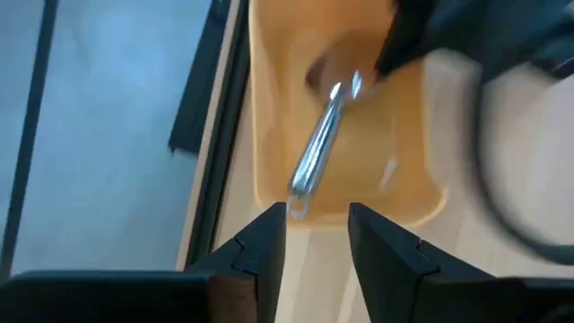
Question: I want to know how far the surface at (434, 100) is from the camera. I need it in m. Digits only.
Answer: 0.282

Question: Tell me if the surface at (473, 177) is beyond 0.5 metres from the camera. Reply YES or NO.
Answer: NO.

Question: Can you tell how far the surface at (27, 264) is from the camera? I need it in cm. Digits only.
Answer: 132.2

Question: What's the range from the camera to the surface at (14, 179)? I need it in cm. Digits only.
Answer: 133.4

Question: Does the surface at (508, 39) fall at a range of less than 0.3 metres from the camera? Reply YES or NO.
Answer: YES.

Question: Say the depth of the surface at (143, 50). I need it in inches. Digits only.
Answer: 48.9

